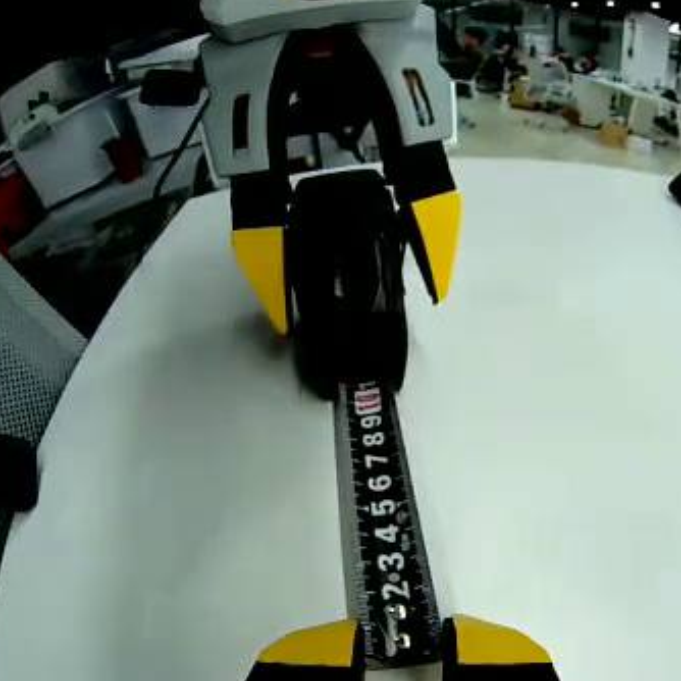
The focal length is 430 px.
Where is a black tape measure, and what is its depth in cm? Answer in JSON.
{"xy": [396, 612], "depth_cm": 11.6}
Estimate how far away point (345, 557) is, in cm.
14.5
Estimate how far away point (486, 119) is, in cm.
328.8
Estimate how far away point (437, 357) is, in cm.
21.1
